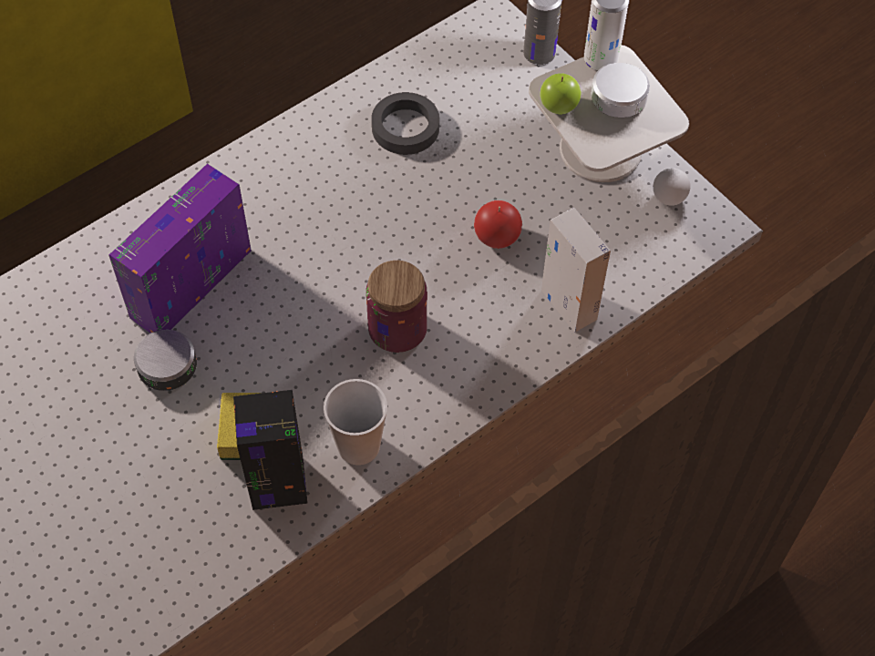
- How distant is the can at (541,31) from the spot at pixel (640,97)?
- 0.24 meters
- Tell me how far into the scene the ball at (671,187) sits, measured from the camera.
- 2.16 meters
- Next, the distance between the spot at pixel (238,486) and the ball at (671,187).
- 0.78 meters
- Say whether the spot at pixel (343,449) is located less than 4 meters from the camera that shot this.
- Yes
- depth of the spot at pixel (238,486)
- 1.95 meters
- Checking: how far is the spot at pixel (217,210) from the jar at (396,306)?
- 0.29 meters
